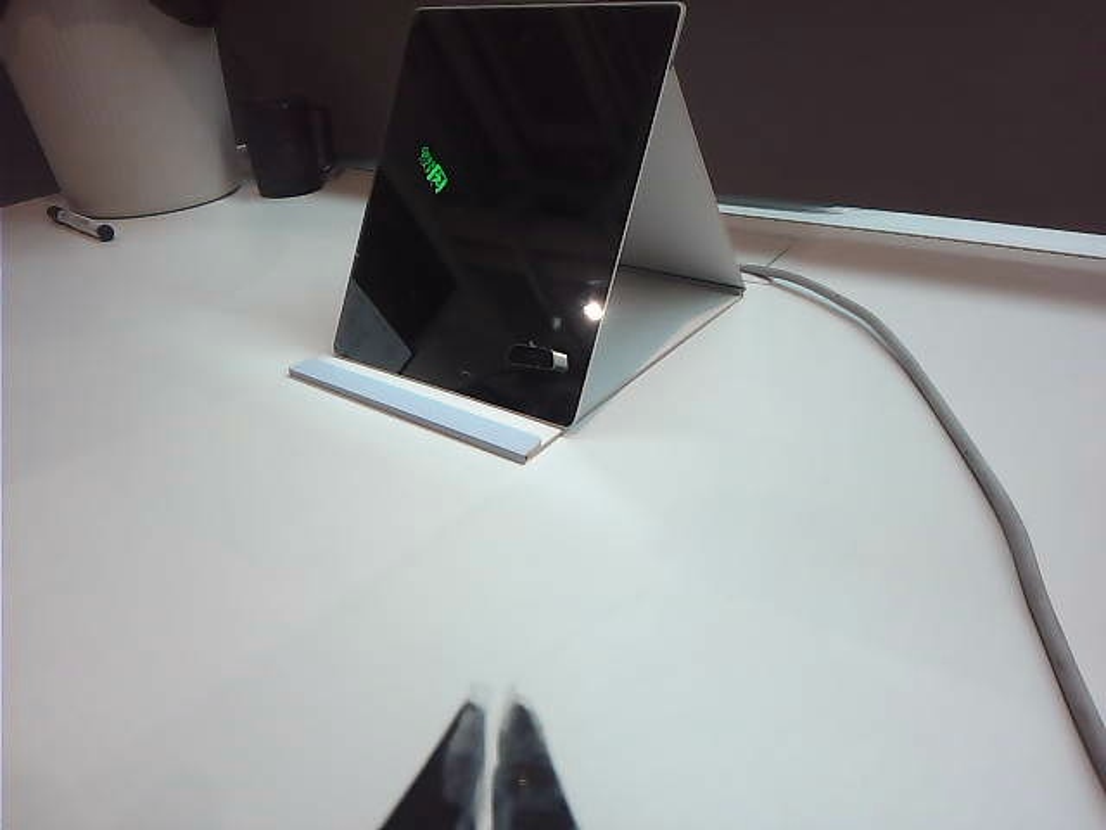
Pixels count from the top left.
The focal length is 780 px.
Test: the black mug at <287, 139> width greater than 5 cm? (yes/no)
Yes
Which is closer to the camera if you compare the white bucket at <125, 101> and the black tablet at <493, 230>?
The black tablet
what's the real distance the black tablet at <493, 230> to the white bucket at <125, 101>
57.0 cm
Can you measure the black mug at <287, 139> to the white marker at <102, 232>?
22.0 cm
